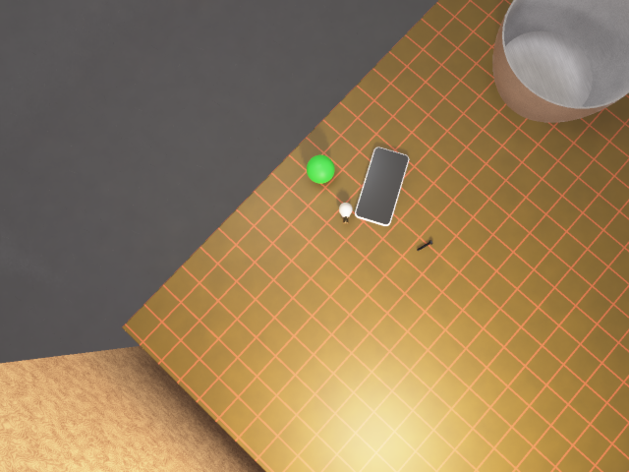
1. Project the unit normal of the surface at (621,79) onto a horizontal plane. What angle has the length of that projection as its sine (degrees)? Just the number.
79
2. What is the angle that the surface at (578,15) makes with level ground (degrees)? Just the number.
74
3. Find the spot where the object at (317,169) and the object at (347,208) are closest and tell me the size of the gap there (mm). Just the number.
50
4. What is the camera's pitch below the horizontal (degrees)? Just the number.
80
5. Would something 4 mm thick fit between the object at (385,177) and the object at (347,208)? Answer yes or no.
yes
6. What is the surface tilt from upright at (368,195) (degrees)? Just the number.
90
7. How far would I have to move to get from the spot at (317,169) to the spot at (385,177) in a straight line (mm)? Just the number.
137
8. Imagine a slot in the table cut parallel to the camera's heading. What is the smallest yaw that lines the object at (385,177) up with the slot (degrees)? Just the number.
21
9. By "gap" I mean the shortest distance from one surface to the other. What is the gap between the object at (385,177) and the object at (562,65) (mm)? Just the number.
209
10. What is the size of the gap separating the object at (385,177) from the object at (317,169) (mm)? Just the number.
61
